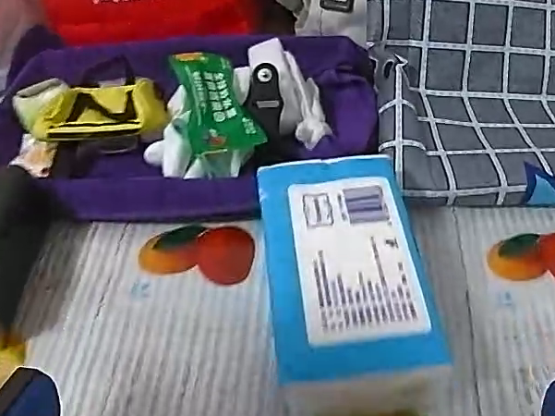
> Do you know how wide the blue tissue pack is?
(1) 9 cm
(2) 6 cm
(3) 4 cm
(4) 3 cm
1
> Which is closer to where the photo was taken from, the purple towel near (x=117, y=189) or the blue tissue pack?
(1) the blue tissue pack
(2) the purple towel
1
